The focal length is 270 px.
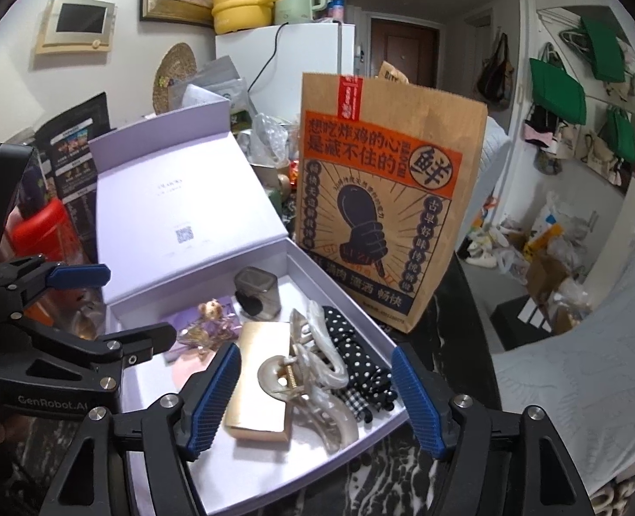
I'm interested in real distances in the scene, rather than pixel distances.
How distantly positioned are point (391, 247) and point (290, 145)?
0.339 metres

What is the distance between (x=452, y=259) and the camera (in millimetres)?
379

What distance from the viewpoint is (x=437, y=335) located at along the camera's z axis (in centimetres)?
26.7

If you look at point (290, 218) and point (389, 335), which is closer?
point (389, 335)

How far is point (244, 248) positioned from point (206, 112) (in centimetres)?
23.3

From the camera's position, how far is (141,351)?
107mm

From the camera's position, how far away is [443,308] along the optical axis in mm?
298

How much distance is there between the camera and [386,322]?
0.905 feet

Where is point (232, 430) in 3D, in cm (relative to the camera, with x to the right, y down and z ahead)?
(-6.0, 12.1, 15.5)

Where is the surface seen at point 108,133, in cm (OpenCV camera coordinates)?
(-29.3, -18.2, 26.4)

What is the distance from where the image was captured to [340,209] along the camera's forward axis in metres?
0.249

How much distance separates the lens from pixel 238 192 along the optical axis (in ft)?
1.051

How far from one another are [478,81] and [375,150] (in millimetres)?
2170

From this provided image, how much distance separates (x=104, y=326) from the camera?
241 mm

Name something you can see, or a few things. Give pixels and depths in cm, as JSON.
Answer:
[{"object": "gold box", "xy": [254, 410], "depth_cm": 16.5}]

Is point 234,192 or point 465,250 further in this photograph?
point 465,250

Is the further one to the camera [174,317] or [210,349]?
[174,317]

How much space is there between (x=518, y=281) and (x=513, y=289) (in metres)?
0.119
